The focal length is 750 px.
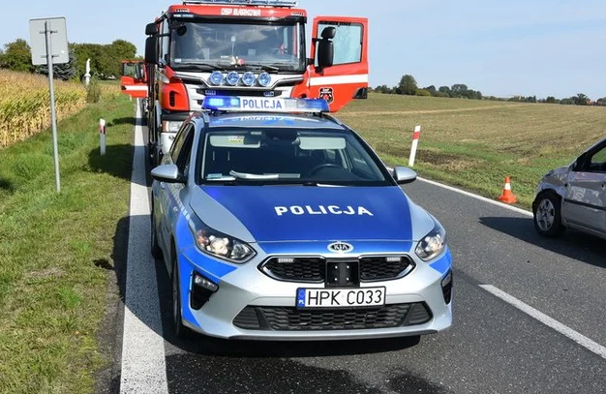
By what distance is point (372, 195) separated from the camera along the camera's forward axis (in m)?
5.48

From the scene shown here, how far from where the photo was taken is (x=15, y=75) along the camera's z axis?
32979 millimetres

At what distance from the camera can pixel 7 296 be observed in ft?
19.4

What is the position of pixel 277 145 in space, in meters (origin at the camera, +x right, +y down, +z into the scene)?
(-0.22, -0.43, 6.28)

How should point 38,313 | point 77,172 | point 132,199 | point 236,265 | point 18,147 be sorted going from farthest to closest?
point 18,147 → point 77,172 → point 132,199 → point 38,313 → point 236,265

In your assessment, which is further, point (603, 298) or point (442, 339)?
point (603, 298)

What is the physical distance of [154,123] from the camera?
48.8 ft

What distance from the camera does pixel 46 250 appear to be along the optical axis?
7.49 m

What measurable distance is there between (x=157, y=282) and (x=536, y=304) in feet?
10.6

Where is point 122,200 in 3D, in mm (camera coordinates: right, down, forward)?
(-2657, 55, 10981)

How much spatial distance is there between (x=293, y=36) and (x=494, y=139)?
84.3 ft

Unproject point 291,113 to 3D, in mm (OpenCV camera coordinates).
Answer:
(-114, -846, 7584)

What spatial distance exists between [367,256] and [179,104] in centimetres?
820

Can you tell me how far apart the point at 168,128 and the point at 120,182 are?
1.64m

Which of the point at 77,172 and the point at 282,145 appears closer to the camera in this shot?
the point at 282,145

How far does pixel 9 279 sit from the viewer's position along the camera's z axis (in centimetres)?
642

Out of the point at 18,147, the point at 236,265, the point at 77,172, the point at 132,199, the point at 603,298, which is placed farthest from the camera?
the point at 18,147

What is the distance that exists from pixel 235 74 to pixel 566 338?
26.4ft

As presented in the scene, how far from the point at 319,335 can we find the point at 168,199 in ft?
7.27

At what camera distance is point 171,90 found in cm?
1222

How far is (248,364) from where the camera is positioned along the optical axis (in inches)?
188

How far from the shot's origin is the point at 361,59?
14471 mm

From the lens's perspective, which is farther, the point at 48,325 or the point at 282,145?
the point at 282,145
